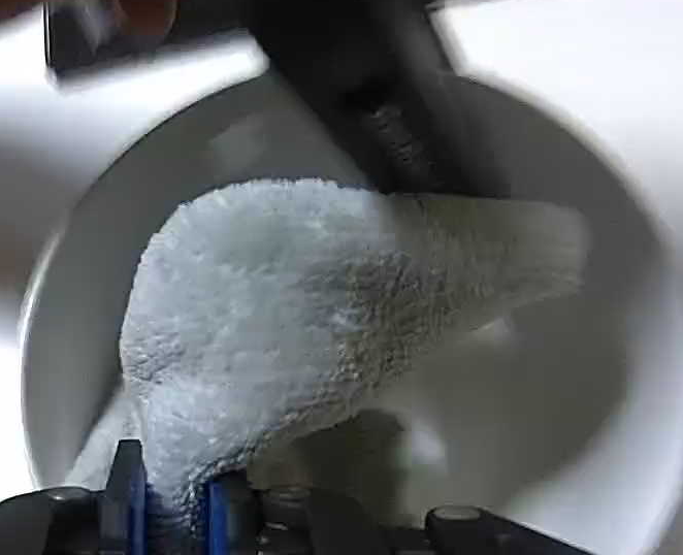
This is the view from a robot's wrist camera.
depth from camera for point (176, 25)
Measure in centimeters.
34.4 cm

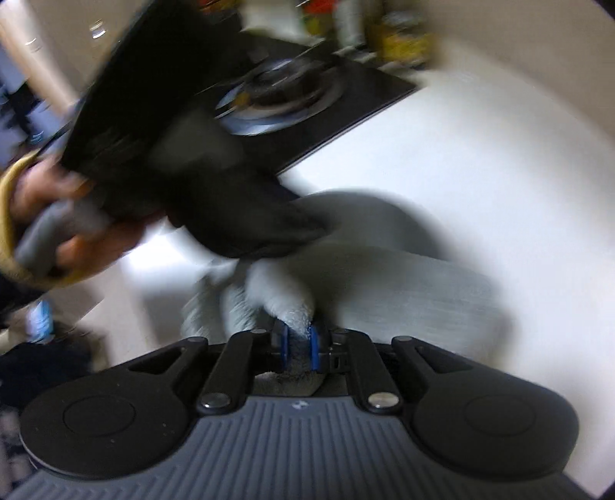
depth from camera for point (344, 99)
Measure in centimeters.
37.7 cm

